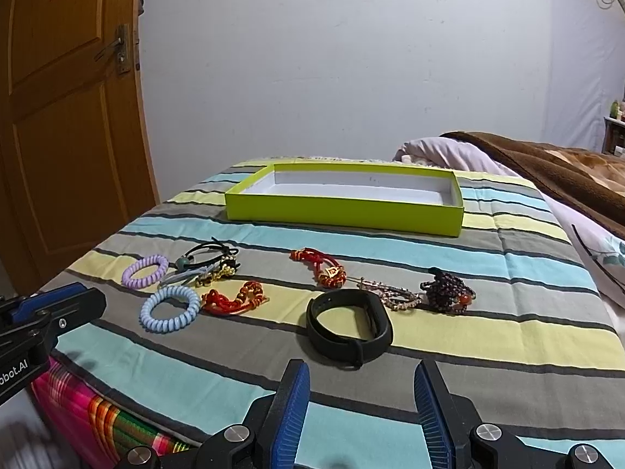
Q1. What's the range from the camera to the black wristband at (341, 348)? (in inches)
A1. 8.0 in

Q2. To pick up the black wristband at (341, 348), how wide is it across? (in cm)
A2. 5.3 cm

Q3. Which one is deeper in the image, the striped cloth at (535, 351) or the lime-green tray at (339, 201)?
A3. The lime-green tray

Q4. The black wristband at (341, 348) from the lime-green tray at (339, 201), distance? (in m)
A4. 0.195 m

